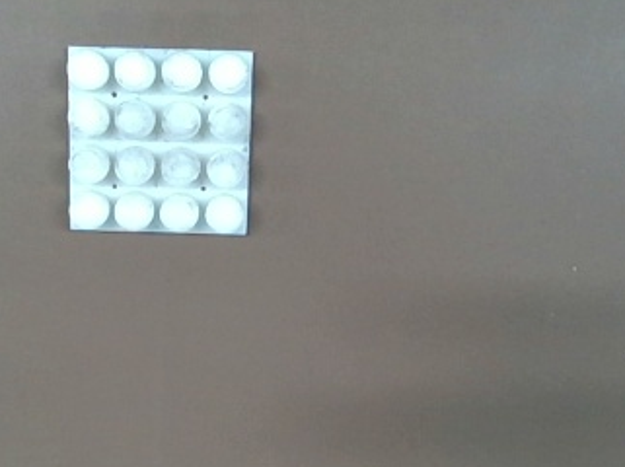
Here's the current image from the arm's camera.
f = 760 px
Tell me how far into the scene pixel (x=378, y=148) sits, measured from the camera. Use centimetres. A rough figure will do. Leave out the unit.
55
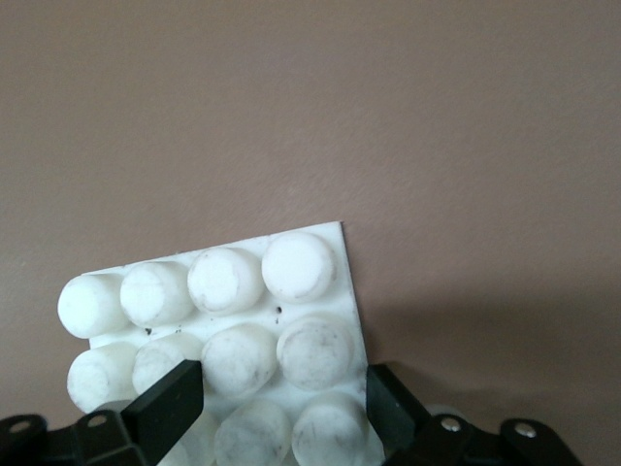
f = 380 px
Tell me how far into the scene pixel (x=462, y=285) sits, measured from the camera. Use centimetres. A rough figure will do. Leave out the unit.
16
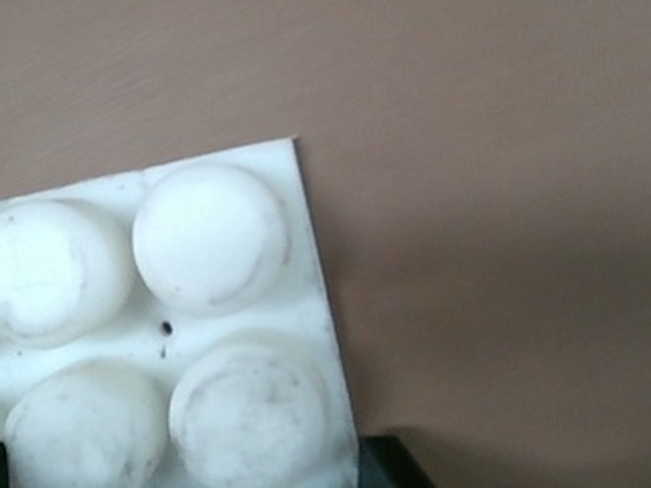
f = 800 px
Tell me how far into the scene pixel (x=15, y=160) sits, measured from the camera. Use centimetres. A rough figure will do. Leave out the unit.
17
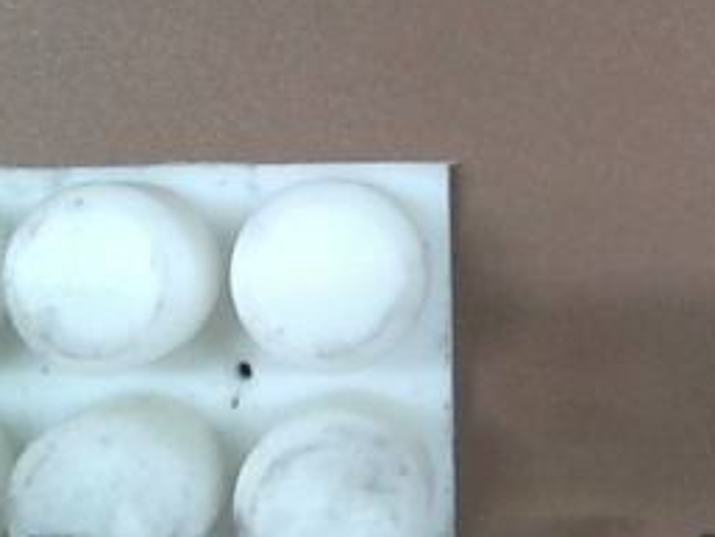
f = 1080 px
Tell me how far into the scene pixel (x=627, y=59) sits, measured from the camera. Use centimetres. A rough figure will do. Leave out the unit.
16
